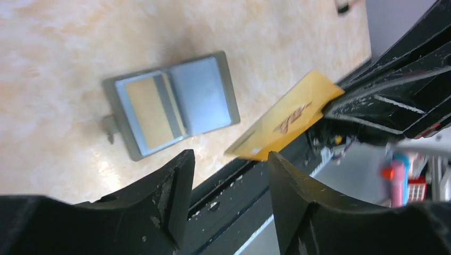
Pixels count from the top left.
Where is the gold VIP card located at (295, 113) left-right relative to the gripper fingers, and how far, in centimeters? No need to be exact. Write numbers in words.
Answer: Right by five centimetres
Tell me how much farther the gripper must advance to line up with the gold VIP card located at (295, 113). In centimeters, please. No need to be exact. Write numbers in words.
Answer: Three centimetres
